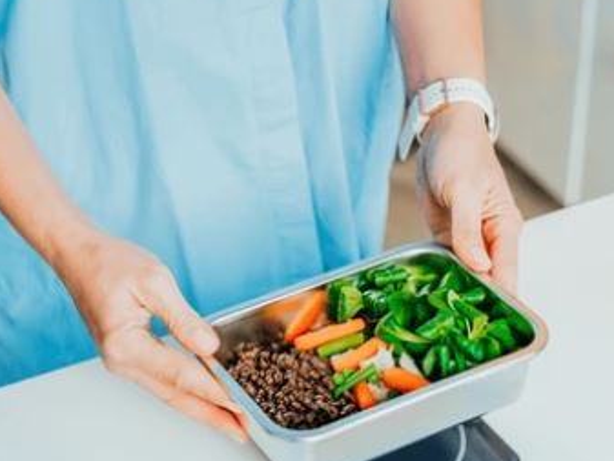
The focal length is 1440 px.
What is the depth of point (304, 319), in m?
1.015
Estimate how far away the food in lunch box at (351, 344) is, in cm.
97.3
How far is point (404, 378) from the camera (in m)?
0.954
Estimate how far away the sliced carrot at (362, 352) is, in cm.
97.5
